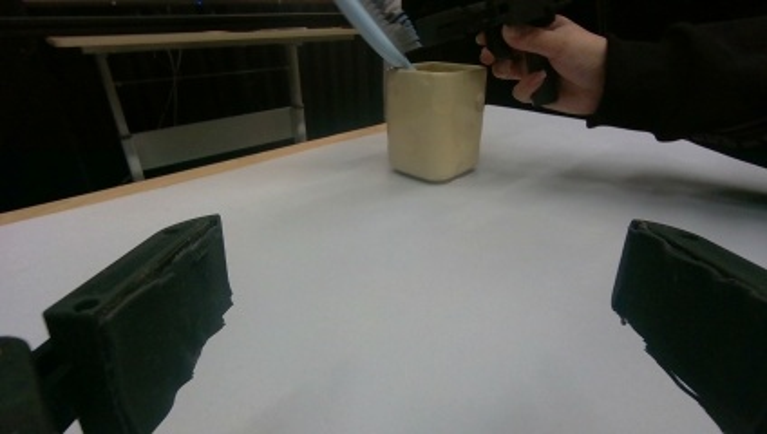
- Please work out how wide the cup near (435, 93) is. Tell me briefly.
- About 9.8 cm across.
